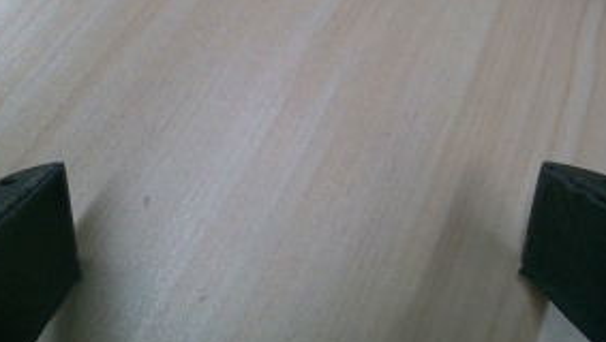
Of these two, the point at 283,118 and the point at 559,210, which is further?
the point at 283,118

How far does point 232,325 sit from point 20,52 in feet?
0.289

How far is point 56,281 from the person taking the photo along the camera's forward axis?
74 mm

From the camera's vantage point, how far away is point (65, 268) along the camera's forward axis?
7.7cm

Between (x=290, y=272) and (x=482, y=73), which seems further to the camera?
(x=482, y=73)

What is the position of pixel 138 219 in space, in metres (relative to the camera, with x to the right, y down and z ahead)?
(-0.036, 0.011, 0.098)

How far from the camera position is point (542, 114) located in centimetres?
11.9

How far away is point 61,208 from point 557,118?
4.45 inches

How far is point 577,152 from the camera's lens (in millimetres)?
116

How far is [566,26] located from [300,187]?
8.8 cm

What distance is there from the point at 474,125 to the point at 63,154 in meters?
0.098

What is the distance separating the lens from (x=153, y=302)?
0.092 m

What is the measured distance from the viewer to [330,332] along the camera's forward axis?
0.306 ft

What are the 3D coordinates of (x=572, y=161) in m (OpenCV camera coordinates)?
(0.062, -0.002, 0.115)

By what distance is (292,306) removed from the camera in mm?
94

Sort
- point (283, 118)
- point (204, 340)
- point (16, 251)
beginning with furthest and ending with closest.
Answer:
point (283, 118), point (204, 340), point (16, 251)

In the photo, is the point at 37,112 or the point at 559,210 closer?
the point at 559,210

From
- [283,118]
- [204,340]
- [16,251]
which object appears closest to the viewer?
[16,251]

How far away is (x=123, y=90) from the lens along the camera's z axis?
110mm

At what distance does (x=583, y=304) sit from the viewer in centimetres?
7.8

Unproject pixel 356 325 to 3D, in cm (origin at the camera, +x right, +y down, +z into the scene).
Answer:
(1.0, 3.0, 9.4)

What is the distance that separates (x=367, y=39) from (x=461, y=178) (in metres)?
0.043
